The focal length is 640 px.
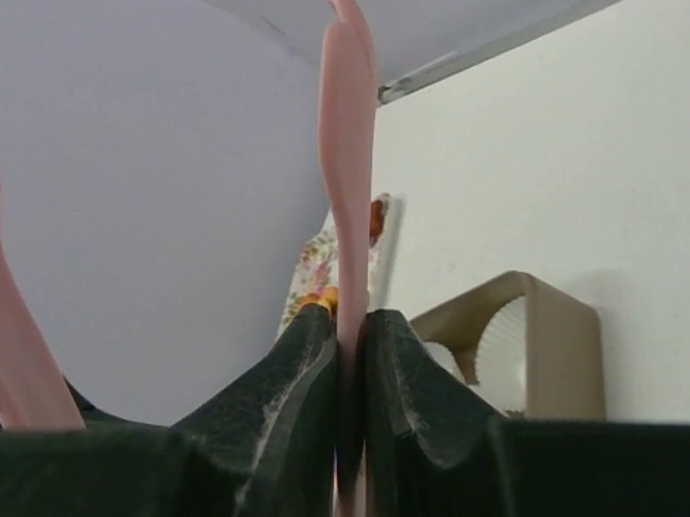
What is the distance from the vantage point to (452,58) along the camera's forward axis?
29.82 inches

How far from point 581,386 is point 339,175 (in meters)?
0.266

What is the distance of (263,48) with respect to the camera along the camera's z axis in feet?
2.880

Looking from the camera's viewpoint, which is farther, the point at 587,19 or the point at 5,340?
the point at 587,19

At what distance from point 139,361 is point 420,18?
534 millimetres

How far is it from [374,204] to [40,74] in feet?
1.406

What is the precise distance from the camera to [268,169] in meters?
0.882

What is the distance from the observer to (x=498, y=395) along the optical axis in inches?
15.93

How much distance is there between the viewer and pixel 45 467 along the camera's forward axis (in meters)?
0.033

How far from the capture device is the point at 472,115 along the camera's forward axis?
63.5 centimetres

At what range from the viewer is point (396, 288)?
2.051 feet

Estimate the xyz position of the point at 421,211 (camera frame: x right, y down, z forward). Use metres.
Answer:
(0.078, -0.047, 0.644)

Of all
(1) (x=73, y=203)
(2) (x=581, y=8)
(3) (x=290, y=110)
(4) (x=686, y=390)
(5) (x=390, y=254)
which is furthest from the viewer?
(3) (x=290, y=110)

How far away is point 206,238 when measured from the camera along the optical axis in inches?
33.33

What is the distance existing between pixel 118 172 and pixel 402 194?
359mm

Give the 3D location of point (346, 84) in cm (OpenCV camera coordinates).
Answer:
(0.0, -3.6, 13.3)

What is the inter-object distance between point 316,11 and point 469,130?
11.03 inches

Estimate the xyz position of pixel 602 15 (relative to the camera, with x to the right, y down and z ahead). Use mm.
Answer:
(210, -199, 510)

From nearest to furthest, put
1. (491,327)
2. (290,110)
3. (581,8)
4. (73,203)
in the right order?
(491,327), (581,8), (73,203), (290,110)

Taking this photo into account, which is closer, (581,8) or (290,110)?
(581,8)

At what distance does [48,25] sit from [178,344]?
419mm

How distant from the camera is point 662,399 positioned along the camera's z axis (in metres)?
0.328

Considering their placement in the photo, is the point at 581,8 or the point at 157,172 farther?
the point at 157,172
